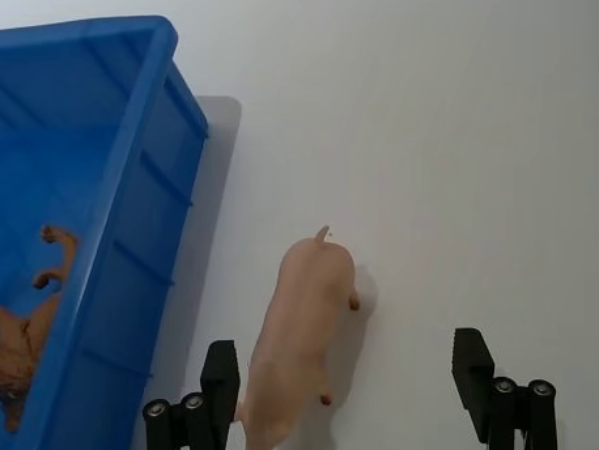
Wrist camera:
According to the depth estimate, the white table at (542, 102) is 10.8 inches from the camera.
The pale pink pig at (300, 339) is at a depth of 7.8 inches.
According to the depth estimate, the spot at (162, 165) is 10.5 inches from the camera.
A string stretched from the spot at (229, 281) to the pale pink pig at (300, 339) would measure 3.2 inches.
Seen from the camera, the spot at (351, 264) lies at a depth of 8.4 inches.
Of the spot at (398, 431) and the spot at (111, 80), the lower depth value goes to the spot at (398, 431).
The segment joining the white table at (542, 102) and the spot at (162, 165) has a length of 8.1 inches.
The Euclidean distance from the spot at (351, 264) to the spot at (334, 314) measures 0.9 inches.
